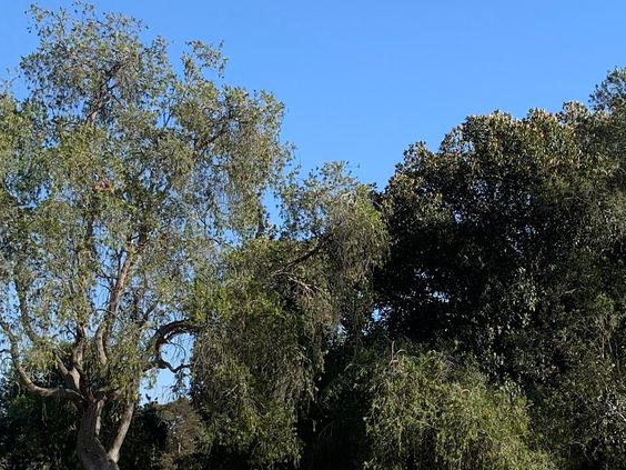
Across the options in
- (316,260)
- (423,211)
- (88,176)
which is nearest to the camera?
(88,176)

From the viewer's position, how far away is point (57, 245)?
21.5 metres

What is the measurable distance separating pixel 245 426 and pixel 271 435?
35.6 inches

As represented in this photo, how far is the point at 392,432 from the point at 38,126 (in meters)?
9.06

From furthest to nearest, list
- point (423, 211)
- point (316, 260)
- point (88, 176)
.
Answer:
point (423, 211)
point (316, 260)
point (88, 176)

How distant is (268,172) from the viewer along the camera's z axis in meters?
25.0

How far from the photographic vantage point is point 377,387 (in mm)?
25761

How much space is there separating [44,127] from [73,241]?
2.93 meters

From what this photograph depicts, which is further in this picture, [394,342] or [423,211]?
[423,211]

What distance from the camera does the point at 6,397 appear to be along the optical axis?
29353 millimetres

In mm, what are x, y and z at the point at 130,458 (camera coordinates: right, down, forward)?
(-6198, 7568, 42186)

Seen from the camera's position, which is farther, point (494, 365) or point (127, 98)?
point (494, 365)

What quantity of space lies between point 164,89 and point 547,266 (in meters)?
12.6

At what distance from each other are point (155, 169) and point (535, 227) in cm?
1369

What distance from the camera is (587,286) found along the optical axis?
21.0m

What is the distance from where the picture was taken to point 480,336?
31471mm

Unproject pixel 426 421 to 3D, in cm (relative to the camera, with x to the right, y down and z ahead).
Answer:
(226, 371, 2474)

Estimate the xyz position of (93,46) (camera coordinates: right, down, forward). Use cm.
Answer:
(-418, -359, 2415)

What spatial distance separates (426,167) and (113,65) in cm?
1458

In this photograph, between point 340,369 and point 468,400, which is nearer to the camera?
point 468,400

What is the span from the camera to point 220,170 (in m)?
24.2

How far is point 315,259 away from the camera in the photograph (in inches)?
1032

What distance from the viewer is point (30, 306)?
70.8 feet
